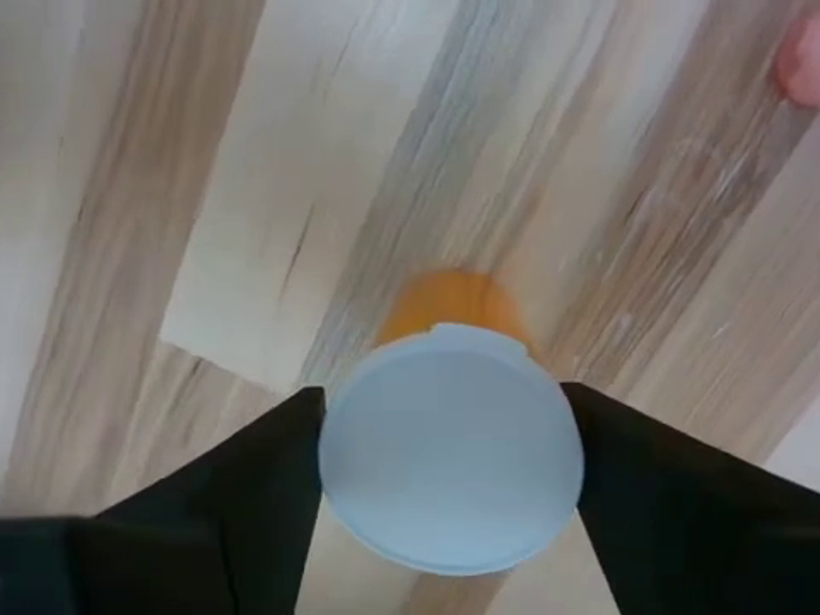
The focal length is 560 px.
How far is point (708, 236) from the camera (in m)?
0.14
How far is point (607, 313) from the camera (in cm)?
14.7
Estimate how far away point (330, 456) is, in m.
0.09
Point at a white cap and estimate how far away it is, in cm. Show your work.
Location: (453, 453)
Edges: (330, 501), (569, 409)
Size in pixels = √((569 - 330)² + (501 - 409)²) = 256 px
True size ≈ 4.1 cm
Depth = focal length · true size / size in pixels = 560 · 4.1 / 256 = 9.0 cm
